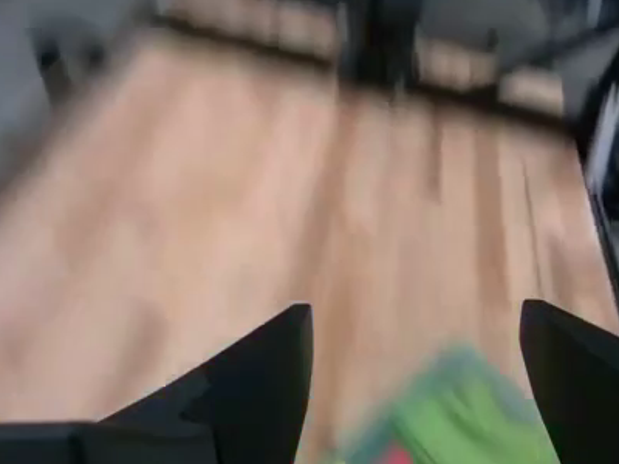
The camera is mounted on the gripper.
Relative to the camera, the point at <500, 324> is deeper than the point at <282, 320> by 44.2 cm.
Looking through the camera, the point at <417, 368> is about 49.0 cm away.
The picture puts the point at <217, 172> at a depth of 62.9 cm.
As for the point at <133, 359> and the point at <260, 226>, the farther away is the point at <260, 226>.
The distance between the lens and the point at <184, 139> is 65.7 cm.
